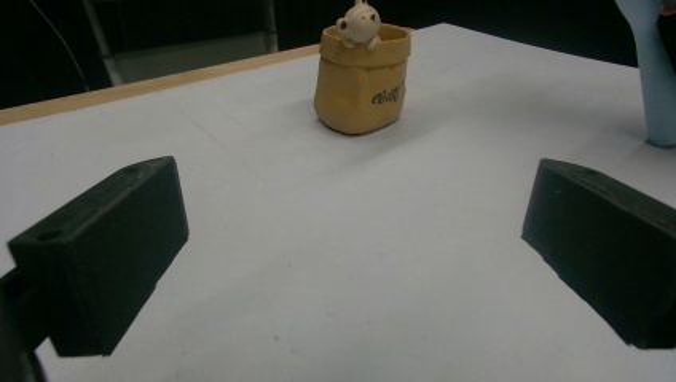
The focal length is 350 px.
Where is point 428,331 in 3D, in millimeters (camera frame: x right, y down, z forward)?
(42, 66, 161)

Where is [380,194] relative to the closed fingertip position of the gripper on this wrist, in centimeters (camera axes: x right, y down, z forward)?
(2.4, 0.7, 13.4)

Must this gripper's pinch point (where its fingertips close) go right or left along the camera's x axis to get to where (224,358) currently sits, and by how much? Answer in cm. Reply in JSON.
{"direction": "left", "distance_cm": 5.4}

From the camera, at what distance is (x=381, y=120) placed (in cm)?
30.5

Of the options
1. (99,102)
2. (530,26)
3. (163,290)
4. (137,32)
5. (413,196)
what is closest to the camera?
(163,290)

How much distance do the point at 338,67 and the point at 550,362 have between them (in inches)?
9.24

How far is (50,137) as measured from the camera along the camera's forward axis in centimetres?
29.2

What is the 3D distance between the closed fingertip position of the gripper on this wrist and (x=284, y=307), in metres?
0.093

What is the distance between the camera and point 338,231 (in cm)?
21.2

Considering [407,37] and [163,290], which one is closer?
[163,290]

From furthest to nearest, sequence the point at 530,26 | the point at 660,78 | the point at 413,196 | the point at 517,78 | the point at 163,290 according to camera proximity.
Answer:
the point at 530,26 → the point at 517,78 → the point at 660,78 → the point at 413,196 → the point at 163,290

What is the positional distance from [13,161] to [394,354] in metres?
0.309

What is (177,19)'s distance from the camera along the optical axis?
4.963 ft

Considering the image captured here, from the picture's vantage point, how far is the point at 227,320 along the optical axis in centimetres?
16.3

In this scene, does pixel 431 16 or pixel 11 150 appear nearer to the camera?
pixel 11 150

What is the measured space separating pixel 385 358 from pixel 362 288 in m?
0.037

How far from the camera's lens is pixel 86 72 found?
137.0 centimetres

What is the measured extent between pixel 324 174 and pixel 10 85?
1548 mm

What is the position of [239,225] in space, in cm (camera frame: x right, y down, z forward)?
(-6.1, 2.1, 21.4)

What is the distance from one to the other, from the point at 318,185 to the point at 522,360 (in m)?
0.157

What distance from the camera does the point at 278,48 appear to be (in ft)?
5.905

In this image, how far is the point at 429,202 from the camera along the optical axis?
0.772ft

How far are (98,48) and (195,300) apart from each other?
5.233 feet

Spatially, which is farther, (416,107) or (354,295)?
(416,107)

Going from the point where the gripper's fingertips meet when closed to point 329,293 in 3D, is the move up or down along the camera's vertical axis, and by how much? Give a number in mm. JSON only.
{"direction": "down", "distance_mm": 57}

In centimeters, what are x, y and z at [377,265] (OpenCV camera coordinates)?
(2.1, 4.1, 19.2)

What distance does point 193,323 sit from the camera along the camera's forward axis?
16.1 cm
